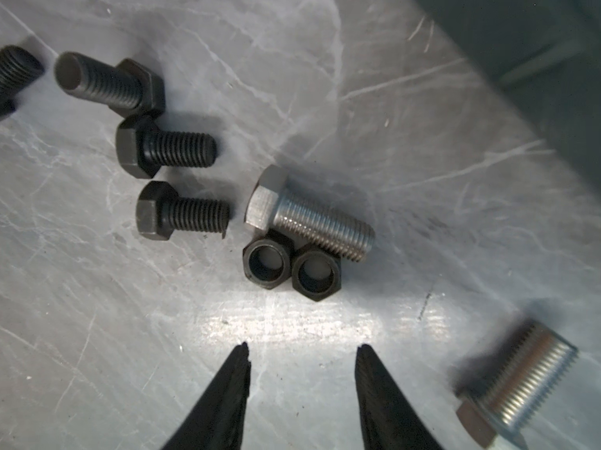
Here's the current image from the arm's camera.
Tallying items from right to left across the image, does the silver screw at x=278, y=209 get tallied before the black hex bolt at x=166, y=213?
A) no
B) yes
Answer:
B) yes
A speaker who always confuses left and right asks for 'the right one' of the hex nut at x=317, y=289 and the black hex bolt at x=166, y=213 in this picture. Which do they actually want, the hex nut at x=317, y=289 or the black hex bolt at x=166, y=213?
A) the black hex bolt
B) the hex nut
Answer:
A) the black hex bolt
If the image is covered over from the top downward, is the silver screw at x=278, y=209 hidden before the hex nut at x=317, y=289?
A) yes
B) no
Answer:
A) yes
